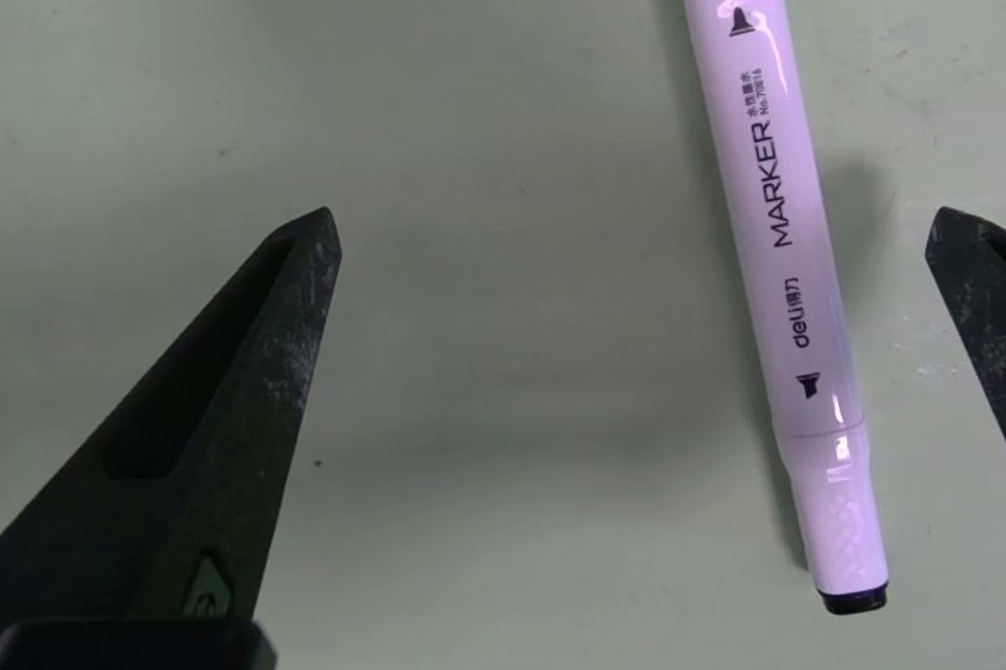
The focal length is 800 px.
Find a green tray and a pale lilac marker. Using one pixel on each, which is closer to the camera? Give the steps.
Green tray: at (278, 57), depth ≈ 15.1 cm
Pale lilac marker: at (773, 178), depth ≈ 13.1 cm
Compare the depths: 13.1 < 15.1
Closer to the camera: pale lilac marker
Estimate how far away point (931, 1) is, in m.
0.140
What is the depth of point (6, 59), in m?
0.156
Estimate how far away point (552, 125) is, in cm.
14.9
